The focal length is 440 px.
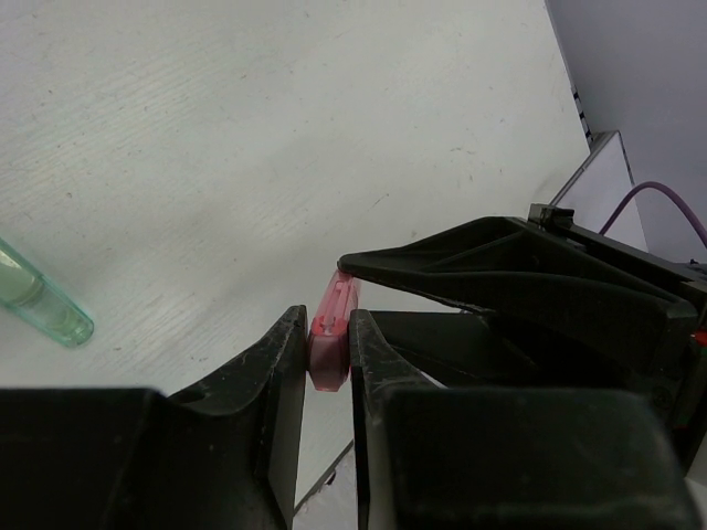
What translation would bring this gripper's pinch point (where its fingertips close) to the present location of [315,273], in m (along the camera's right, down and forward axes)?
(-0.019, -0.013, 0.208)

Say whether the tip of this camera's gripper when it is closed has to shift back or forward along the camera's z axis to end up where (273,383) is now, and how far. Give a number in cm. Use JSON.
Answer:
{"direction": "back", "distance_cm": 6.6}

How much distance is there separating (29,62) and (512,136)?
447 mm

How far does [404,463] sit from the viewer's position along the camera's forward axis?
0.102 feet

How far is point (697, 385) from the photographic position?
12.3 centimetres

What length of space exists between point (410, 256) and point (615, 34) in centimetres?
54.3

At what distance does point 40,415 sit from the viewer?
0.033 metres

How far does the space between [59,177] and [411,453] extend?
0.289 metres

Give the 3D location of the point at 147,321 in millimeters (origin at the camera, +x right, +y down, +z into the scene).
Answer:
(-131, 35, 286)

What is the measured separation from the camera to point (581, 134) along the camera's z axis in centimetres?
57.7

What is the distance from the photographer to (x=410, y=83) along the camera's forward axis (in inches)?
15.80

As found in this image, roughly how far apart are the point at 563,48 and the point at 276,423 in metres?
0.671

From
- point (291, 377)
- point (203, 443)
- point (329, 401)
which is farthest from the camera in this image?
point (329, 401)

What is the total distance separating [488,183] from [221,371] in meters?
0.441

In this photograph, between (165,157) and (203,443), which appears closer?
(203,443)

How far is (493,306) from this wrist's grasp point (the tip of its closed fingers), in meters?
0.058

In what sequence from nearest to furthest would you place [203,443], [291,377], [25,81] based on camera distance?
1. [203,443]
2. [291,377]
3. [25,81]

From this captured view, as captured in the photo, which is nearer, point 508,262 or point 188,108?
point 508,262

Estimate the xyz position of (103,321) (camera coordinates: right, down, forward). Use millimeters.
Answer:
(-153, 33, 272)

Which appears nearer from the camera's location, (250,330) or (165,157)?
(165,157)

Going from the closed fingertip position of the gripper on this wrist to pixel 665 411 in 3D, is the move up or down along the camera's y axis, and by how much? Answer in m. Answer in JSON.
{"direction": "down", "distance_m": 0.025}

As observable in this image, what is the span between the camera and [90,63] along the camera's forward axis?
257 mm

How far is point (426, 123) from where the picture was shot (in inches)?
16.38

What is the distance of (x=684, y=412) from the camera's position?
4.98 inches

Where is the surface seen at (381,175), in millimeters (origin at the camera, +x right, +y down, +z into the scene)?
(33, -84, 389)

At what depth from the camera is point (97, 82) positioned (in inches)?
10.24

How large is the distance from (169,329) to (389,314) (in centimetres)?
16.9
